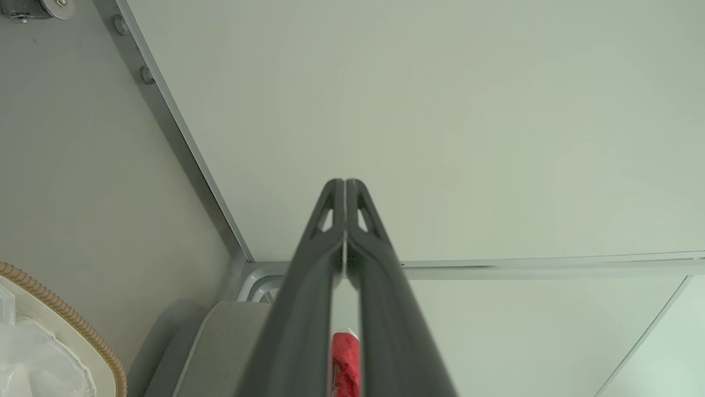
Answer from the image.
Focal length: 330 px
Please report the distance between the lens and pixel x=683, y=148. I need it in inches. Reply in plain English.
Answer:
Measured from the camera, pixel x=683, y=148 is 22.9 inches away.
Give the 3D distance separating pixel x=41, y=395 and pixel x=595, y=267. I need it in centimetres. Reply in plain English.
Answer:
In the real scene, pixel x=41, y=395 and pixel x=595, y=267 are separated by 107.0 centimetres, point to point.
